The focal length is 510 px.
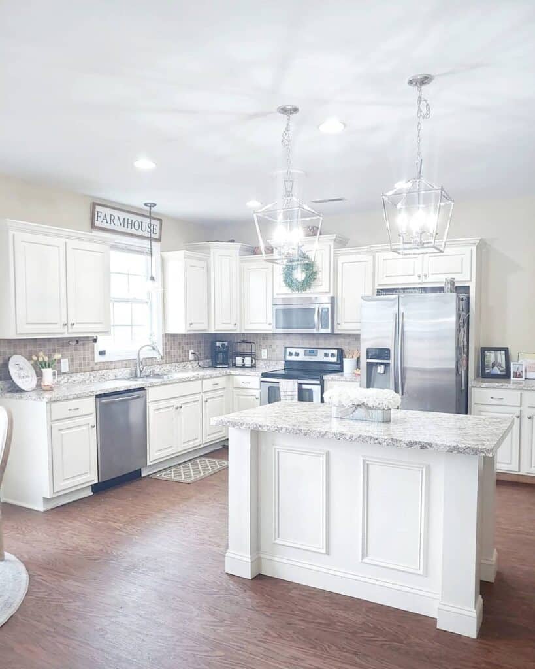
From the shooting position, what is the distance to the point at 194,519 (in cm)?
382

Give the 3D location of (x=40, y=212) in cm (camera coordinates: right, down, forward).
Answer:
(-200, -108, 454)

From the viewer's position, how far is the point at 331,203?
536 cm

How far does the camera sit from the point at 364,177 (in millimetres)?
4383

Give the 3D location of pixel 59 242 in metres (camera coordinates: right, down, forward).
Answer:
(-1.72, -0.76, 4.27)

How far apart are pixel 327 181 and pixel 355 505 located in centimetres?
288

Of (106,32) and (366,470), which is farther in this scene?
(366,470)

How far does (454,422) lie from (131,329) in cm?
378

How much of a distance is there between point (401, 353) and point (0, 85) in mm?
3649

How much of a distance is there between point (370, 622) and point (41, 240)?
357 centimetres

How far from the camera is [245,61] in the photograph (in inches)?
95.1

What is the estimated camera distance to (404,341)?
4742 mm

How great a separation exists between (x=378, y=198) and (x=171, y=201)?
2.10 metres

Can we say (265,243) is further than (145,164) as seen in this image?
Yes

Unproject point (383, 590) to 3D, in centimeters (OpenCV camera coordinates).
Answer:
(60, 132, 265)

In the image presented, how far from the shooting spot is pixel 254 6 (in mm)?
1995

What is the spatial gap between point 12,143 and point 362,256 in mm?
3403

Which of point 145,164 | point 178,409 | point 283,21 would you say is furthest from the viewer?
point 178,409

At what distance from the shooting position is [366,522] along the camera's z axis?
2.69 m

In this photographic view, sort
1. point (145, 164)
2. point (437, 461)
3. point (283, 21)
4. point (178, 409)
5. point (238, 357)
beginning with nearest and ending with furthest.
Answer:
1. point (283, 21)
2. point (437, 461)
3. point (145, 164)
4. point (178, 409)
5. point (238, 357)

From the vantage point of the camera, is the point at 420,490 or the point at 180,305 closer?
the point at 420,490

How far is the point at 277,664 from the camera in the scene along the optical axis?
7.18ft

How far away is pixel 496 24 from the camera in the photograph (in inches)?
83.2
